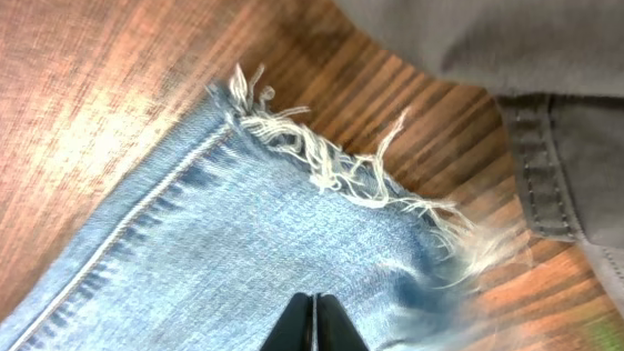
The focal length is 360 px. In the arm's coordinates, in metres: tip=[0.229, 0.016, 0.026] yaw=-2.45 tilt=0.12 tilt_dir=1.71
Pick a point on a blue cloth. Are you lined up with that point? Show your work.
Blue cloth: pixel (218, 233)
Going straight down, the gripper lands at: (320, 227)
Offset right in the picture ≈ -0.038 m
Offset up in the picture ≈ -0.006 m
Picture right, in the arm's axes = (cos(yaw), sin(yaw)) = (cos(-2.45), sin(-2.45)) = (-0.770, -0.638)
Picture up, in the arm's axes = (-sin(yaw), cos(yaw)) = (0.638, -0.770)
Move = offset right × picture right + offset up × picture up = -0.038 × (-0.770, -0.638) + (-0.006) × (0.638, -0.770) = (0.025, 0.029) m
Target = tip + move = (0.229, 0.016) + (0.025, 0.029) = (0.254, 0.045) m
Distance to move = √(0.025² + 0.029²) = 0.038 m
Lined up (within 0.02 m)? 0.038 ≥ 0.02, so no
